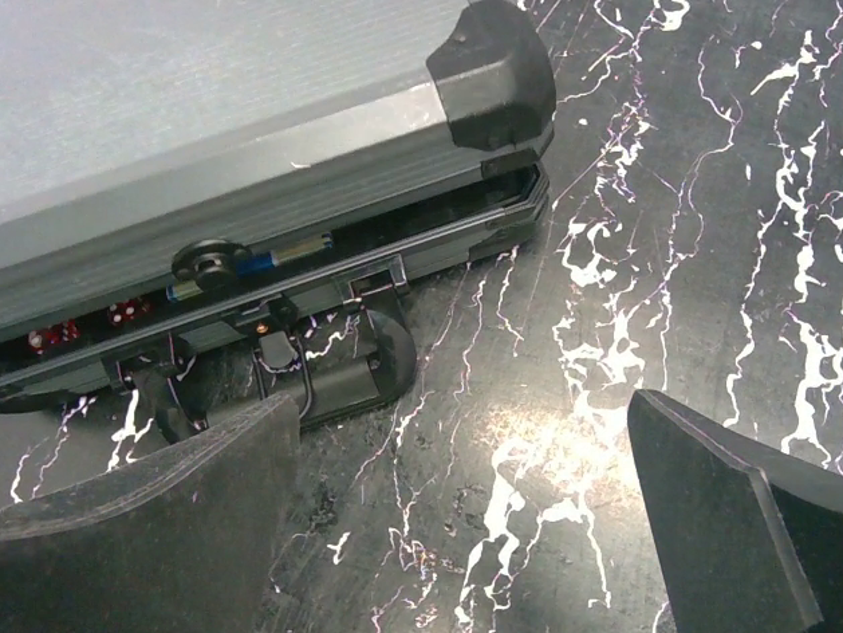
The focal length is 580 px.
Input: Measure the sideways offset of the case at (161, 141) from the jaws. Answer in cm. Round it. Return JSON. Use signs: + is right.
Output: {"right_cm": -12}
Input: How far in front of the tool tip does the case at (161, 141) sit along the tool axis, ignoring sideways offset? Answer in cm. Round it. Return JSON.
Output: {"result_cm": 12}
